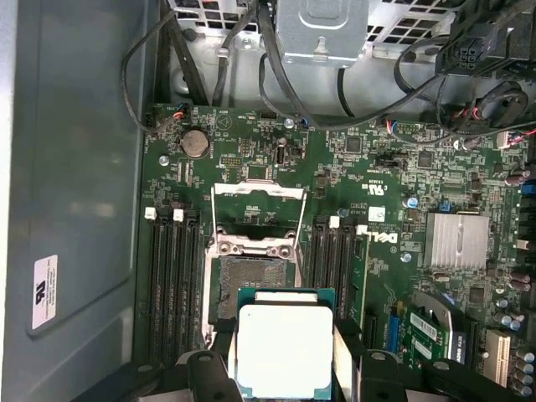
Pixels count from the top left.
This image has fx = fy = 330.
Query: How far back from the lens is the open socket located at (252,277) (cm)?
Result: Around 25.9 centimetres.
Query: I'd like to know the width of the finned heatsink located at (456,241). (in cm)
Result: Around 4.8 centimetres.
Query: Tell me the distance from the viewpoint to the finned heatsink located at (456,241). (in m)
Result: Around 0.256 metres.
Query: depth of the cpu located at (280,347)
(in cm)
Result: Around 14.4 centimetres.
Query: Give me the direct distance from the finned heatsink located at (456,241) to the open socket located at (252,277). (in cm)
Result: Around 16.2 centimetres.
